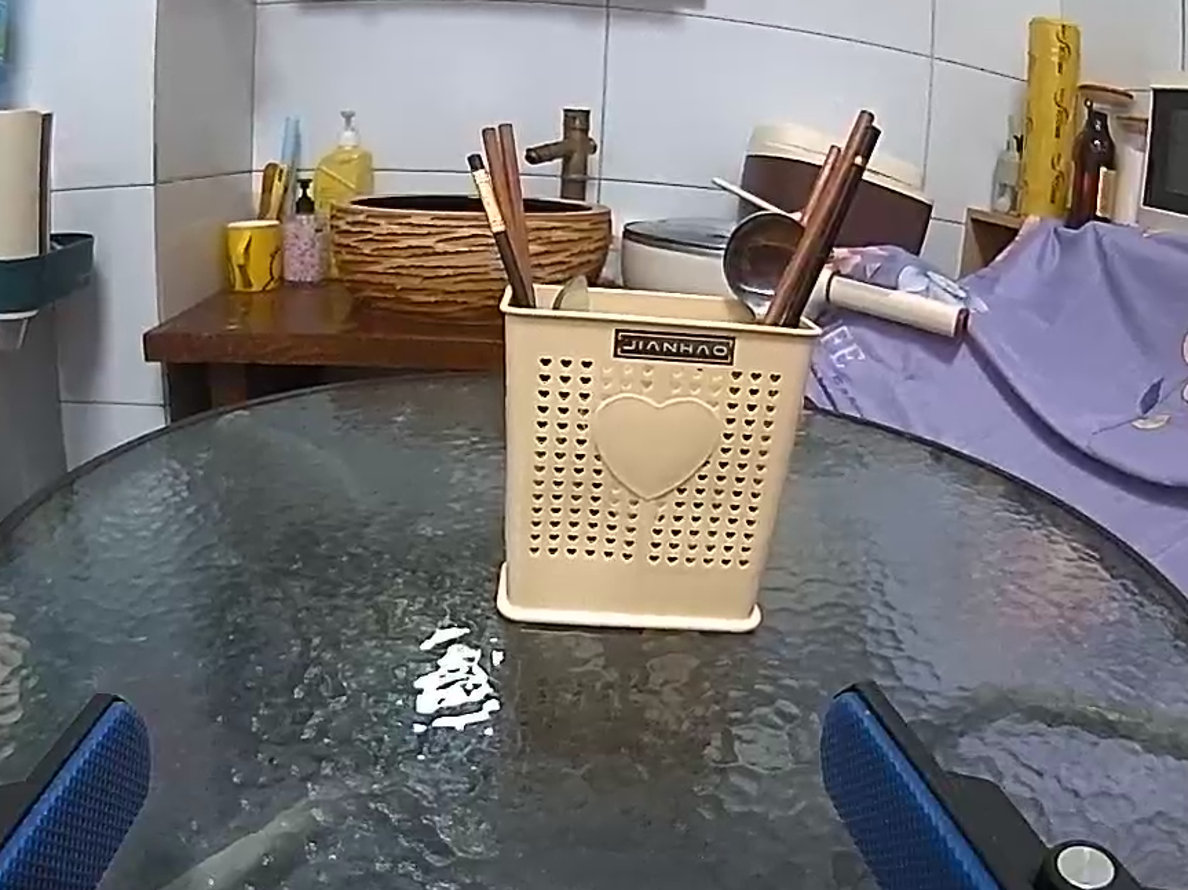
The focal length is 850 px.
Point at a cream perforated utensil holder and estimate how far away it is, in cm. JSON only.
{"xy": [653, 411], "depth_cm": 36.8}
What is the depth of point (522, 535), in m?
0.40
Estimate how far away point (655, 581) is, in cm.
40.3
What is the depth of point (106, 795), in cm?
9.5
